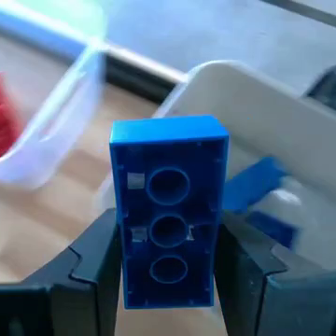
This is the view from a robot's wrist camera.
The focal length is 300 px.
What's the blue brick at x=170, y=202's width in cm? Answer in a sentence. For the blue brick at x=170, y=202, the width is 2.8cm.
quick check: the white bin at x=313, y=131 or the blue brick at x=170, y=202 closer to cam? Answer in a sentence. Out of the white bin at x=313, y=131 and the blue brick at x=170, y=202, closest to the camera is the blue brick.
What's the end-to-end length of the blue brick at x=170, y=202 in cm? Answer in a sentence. The longest visible dimension of the blue brick at x=170, y=202 is 5.8cm.
